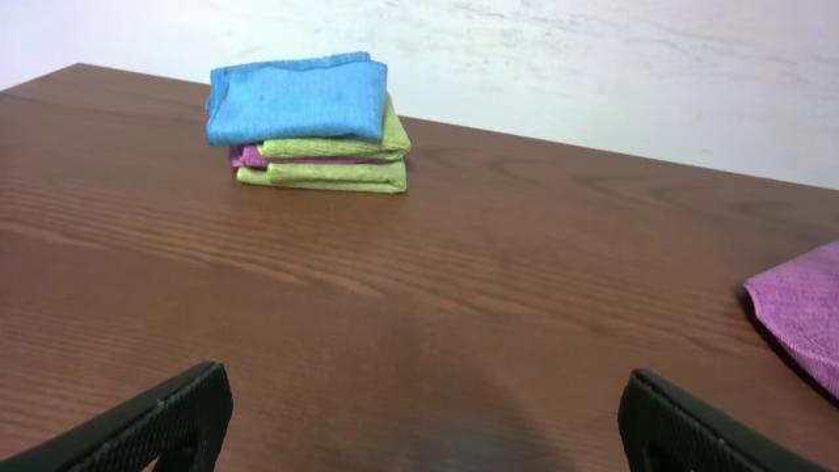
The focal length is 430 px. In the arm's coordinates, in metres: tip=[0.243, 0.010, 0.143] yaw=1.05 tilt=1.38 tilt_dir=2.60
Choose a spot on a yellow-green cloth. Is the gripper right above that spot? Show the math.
Yellow-green cloth: at (354, 177)
Going straight down, the gripper lands: below the image
Offset right in the image ~ -0.052 m
Offset up in the image ~ 0.322 m
Image right, in the arm's axes = (cos(yaw), sin(yaw)) = (cos(1.05), sin(1.05)) = (0.498, 0.867)
Image up, in the arm's axes = (-sin(yaw), cos(yaw)) = (-0.867, 0.498)
Move = offset right * image right + offset up * image up = -0.052 * (0.498, 0.867) + 0.322 * (-0.867, 0.498) = (-0.305, 0.115) m
New position = tip + move = (0.243, 0.010) + (-0.305, 0.115) = (-0.062, 0.125) m
Length of the move = sqrt((-0.305)**2 + 0.115**2) = 0.326 m
Lined up (within 0.02 m)? 0.326 >= 0.02, so no
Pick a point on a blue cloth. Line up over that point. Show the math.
Blue cloth: at (310, 97)
Going straight down, the gripper lands: below the image
Offset right in the image ~ -0.102 m
Offset up in the image ~ 0.350 m
Image right, in the arm's axes = (cos(yaw), sin(yaw)) = (cos(1.05), sin(1.05)) = (0.498, 0.867)
Image up, in the arm's axes = (-sin(yaw), cos(yaw)) = (-0.867, 0.498)
Move = offset right * image right + offset up * image up = -0.102 * (0.498, 0.867) + 0.350 * (-0.867, 0.498) = (-0.354, 0.086) m
New position = tip + move = (0.243, 0.010) + (-0.354, 0.086) = (-0.111, 0.096) m
Length of the move = sqrt((-0.354)**2 + 0.086**2) = 0.364 m
Lined up already (within 0.02 m)? 0.364 >= 0.02, so no
